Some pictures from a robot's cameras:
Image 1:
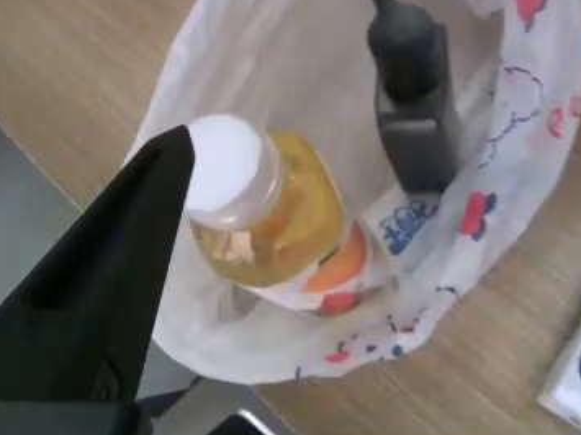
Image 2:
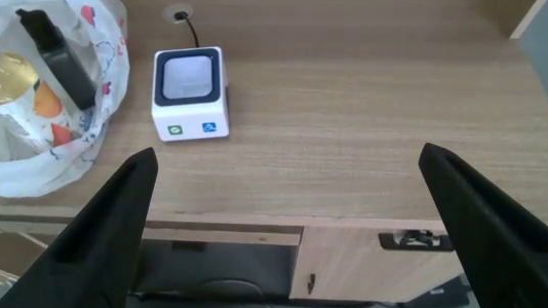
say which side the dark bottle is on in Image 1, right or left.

right

